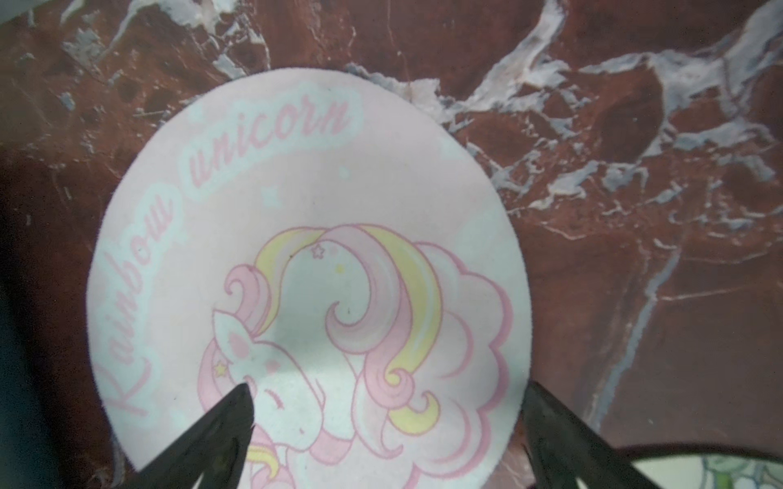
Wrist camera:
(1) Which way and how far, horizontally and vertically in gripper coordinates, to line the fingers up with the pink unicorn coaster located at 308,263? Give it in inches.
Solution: To center the pink unicorn coaster located at 308,263 on the tool axis, the gripper moves 1.2 in to the left and 1.3 in up.
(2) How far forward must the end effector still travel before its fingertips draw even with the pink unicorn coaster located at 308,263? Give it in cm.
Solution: About 2.9 cm, forward only.
